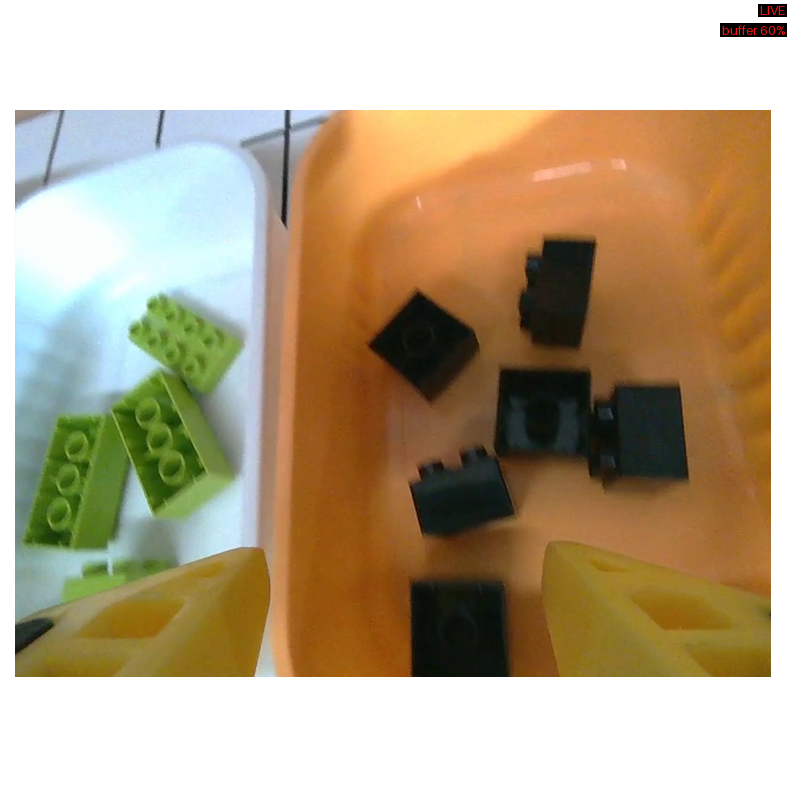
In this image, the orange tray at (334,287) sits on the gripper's left.
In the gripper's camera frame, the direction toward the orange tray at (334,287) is up.
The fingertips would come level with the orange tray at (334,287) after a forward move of 12 centimetres.
